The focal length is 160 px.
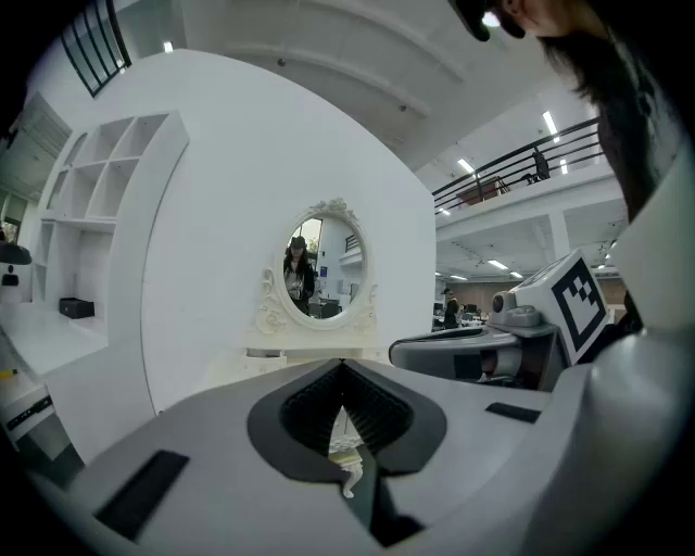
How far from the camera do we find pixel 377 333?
0.948 m

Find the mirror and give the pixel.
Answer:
[319,266]

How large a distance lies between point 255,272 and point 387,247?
0.785 metres

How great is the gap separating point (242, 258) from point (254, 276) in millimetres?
106

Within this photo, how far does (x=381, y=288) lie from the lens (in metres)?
0.978

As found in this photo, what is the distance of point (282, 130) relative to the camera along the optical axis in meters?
0.810

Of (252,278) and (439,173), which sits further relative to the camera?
(439,173)

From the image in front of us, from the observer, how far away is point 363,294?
91.4cm

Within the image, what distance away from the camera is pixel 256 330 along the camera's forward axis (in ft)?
2.273

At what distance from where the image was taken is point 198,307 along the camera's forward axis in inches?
24.98

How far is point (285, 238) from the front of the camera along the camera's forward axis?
75.3 centimetres

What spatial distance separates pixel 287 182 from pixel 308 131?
1.518 ft

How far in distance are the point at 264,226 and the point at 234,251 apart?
7.84 inches

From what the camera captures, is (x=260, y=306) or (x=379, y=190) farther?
(x=379, y=190)

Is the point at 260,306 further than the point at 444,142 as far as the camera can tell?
No

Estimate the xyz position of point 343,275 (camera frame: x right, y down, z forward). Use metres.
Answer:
(-0.012, -0.018, 0.925)

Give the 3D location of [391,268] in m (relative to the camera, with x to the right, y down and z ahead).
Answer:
(0.294, -0.063, 1.030)

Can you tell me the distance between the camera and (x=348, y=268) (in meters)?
0.940
